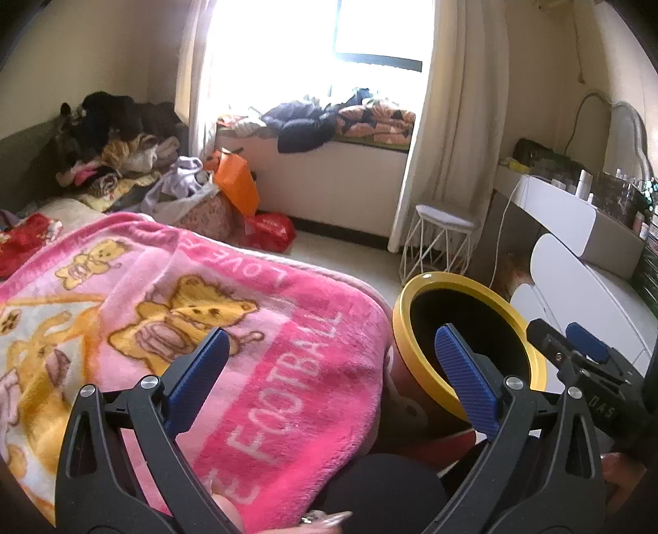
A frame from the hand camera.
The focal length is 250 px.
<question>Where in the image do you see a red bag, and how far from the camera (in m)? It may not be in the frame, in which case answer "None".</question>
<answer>269,230, 1.52 m</answer>
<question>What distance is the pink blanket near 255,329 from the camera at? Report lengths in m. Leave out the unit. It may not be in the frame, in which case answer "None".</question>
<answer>0.32</answer>
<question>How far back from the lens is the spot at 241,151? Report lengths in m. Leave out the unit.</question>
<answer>1.48</answer>
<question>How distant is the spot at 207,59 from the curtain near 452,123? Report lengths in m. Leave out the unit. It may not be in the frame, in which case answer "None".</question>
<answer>1.68</answer>
